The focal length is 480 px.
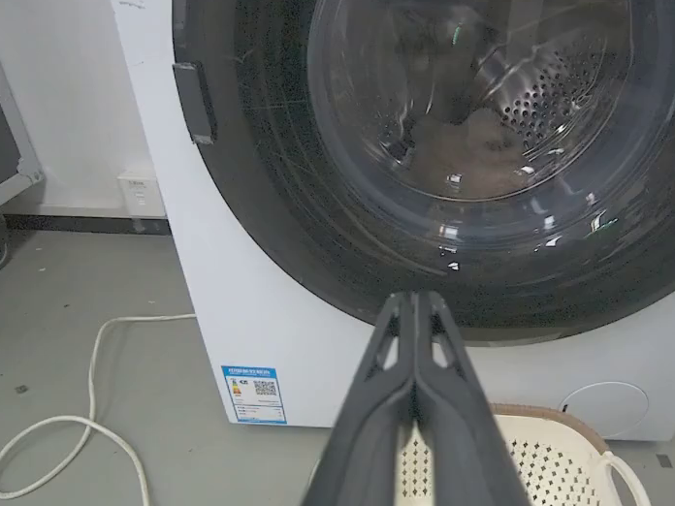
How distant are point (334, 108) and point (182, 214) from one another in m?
0.19

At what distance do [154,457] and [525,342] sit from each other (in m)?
0.53

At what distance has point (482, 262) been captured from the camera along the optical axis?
1.443 feet

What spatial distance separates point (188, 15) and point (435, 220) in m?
0.28

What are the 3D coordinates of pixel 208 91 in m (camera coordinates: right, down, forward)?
(-0.100, -0.128, 0.405)

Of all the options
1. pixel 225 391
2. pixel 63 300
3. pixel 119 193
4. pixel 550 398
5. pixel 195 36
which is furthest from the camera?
pixel 119 193

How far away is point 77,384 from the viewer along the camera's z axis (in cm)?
82.3

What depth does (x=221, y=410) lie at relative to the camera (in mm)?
739

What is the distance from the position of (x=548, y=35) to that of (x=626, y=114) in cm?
10.3

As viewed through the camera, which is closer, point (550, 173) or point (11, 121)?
point (550, 173)

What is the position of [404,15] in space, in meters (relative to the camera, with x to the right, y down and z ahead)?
(0.057, -0.200, 0.403)

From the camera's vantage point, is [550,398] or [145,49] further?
[550,398]

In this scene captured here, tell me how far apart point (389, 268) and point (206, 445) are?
415 mm

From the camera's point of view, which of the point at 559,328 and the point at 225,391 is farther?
the point at 225,391

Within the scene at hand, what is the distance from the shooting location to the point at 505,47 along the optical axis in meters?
0.40

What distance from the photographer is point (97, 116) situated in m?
1.11

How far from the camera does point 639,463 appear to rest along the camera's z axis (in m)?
0.58

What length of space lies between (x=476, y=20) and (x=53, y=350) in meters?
0.87

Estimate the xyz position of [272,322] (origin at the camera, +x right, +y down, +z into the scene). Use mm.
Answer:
(-73, 81, 563)

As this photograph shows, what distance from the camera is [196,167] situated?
471mm

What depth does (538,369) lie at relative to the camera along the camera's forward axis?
1.751 ft

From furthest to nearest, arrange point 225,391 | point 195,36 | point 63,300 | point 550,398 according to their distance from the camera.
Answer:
point 63,300, point 225,391, point 550,398, point 195,36

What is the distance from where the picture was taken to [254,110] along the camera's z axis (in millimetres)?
415
